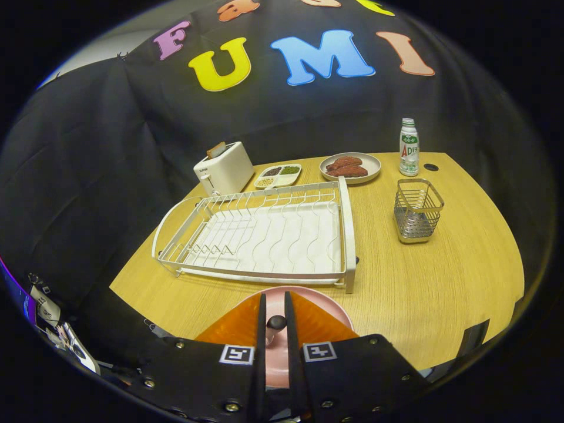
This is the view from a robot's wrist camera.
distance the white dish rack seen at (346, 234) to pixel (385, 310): 14 cm.
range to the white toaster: 56 cm.
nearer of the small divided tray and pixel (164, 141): The small divided tray.
